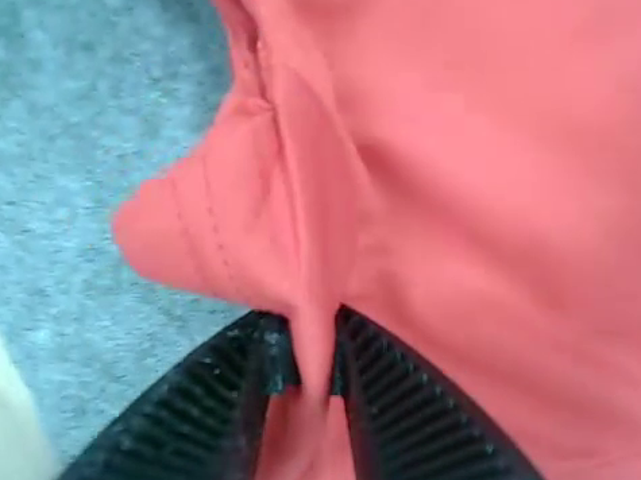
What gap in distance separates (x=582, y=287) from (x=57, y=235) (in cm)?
14.7

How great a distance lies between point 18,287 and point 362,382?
0.394ft

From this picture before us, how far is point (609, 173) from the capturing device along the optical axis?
15.7cm

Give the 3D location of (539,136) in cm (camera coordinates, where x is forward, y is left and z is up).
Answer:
(15.3, -5.6, 2.6)

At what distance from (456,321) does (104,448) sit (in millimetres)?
105

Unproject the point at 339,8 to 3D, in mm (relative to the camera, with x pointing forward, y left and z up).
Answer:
(141, -4, 53)

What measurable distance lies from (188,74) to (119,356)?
0.09 m

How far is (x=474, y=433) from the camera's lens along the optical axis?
92 mm

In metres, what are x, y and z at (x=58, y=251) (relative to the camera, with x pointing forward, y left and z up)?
(0.177, 0.074, -0.003)

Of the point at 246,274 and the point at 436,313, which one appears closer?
the point at 246,274

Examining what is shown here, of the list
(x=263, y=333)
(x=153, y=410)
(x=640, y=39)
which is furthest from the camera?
(x=640, y=39)

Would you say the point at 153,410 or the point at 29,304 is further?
the point at 29,304

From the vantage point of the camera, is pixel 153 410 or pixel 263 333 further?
pixel 263 333

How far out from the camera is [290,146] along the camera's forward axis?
13.2cm

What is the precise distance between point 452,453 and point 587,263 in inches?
3.75

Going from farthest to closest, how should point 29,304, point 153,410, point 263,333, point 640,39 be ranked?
point 29,304, point 640,39, point 263,333, point 153,410

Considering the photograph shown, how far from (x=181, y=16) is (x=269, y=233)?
0.06 m

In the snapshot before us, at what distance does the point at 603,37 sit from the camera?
5.76 inches

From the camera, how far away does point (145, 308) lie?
186 millimetres

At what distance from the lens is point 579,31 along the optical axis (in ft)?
0.48

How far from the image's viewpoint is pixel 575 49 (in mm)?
146

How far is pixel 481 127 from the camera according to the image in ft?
0.50

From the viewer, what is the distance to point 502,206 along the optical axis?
15.7 cm
